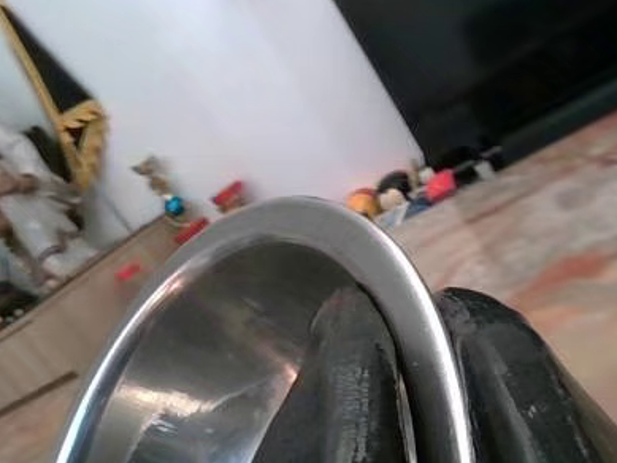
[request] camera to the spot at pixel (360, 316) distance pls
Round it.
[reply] Approx. 8 cm.
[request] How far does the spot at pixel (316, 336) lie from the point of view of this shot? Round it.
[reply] Approx. 8 cm.
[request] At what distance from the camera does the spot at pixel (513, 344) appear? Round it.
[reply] Approx. 7 cm.
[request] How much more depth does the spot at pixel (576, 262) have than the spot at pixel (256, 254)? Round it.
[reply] Approx. 33 cm.
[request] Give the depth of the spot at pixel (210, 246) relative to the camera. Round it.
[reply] Approx. 14 cm.
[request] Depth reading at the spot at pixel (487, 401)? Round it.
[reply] Approx. 7 cm.
